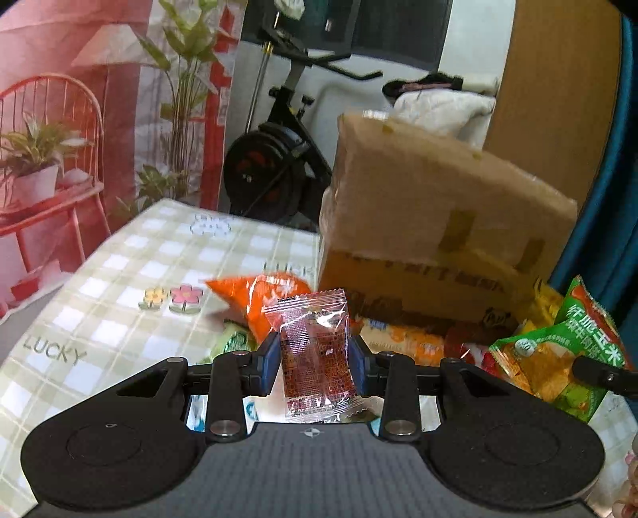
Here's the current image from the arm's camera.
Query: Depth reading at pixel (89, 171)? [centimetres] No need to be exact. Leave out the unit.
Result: 63
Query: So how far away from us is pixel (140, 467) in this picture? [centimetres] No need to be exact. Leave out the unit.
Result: 4
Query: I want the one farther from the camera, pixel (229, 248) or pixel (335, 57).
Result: pixel (335, 57)
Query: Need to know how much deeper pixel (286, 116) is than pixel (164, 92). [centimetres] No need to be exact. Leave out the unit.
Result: 43
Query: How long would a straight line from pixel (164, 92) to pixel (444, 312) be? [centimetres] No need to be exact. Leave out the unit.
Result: 93
